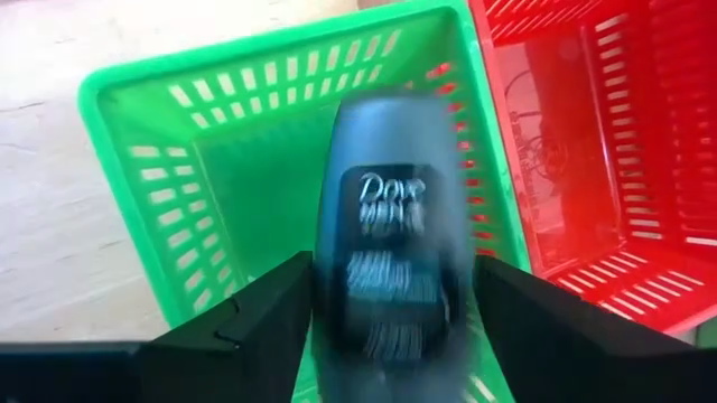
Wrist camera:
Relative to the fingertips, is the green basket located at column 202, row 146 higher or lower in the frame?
Higher
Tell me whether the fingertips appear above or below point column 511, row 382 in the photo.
Above
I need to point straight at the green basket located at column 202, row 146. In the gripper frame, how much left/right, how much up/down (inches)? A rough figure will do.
left by 3; up by 1
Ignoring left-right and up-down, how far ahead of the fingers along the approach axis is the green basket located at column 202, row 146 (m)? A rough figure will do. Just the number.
0.05
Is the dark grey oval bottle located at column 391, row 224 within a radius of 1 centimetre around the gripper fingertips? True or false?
False
